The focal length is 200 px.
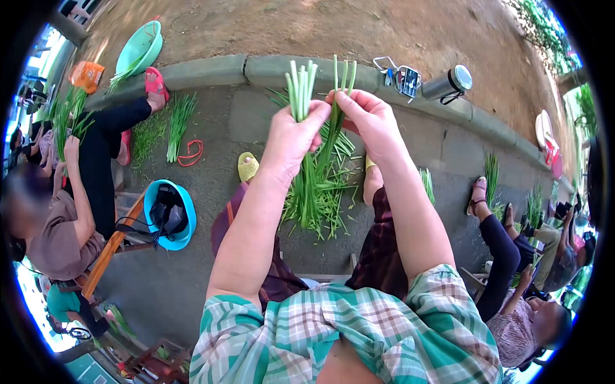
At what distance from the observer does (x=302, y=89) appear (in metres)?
0.254

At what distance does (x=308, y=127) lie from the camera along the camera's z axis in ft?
0.838

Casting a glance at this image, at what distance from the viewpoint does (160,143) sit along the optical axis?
2.652 ft

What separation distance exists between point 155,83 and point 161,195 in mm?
527

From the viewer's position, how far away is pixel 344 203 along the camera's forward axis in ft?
2.614

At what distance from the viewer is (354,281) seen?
42.5 cm

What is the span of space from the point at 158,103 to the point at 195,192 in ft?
1.576

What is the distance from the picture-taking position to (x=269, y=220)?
27.0cm

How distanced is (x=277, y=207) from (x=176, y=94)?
930 millimetres

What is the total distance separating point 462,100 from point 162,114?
1515 millimetres

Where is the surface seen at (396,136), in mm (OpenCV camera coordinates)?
(128, -65, 247)

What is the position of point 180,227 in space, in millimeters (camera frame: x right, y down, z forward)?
(-572, 206, 760)

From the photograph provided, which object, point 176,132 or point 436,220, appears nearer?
point 436,220

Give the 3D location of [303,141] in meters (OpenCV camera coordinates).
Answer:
(-0.002, -0.052, 0.248)

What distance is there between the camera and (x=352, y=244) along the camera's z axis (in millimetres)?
816

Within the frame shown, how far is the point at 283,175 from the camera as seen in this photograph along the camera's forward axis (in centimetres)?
25.2

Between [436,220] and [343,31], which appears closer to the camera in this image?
[436,220]

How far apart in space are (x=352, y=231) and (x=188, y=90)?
3.362ft

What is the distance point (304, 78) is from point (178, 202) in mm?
806

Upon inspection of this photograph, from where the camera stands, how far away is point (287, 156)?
9.54 inches
